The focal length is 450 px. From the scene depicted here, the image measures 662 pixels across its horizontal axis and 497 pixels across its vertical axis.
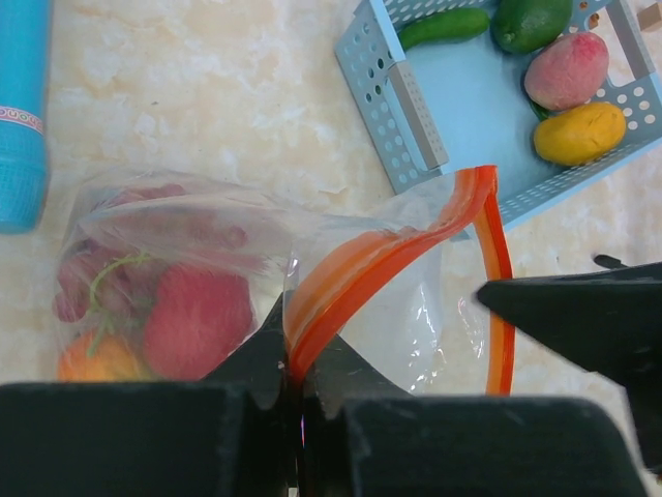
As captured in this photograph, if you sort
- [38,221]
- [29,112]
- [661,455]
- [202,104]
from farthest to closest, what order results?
[202,104], [38,221], [29,112], [661,455]

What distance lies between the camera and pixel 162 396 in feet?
0.109

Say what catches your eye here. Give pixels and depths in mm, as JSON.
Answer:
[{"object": "chili", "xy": [443, 25], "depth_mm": 422}, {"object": "blue basket", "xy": [391, 104], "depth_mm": 364}, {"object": "zip-top bag", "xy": [164, 223], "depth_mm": 278}, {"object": "tomato", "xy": [194, 321], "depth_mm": 249}, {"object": "zipper", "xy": [370, 269], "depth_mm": 99}, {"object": "orange", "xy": [95, 358], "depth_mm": 251}]

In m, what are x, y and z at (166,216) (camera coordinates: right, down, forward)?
(-0.106, -0.020, 0.280)

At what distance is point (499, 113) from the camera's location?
47.5 cm

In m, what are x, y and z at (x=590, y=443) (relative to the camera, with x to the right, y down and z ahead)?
(0.019, 0.014, 0.033)

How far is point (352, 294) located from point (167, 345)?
0.182 metres

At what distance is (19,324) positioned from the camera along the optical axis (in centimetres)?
26.8

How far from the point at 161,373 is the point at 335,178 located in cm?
21.4

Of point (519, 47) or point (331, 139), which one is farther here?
point (519, 47)

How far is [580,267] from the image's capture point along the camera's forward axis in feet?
1.651

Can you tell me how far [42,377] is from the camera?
27.0cm

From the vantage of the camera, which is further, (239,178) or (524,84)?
(524,84)

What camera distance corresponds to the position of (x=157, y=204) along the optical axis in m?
0.282

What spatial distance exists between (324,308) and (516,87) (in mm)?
479

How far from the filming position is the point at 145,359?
24.9 cm

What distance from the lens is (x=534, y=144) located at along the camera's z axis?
0.475m

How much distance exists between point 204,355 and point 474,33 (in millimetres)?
395
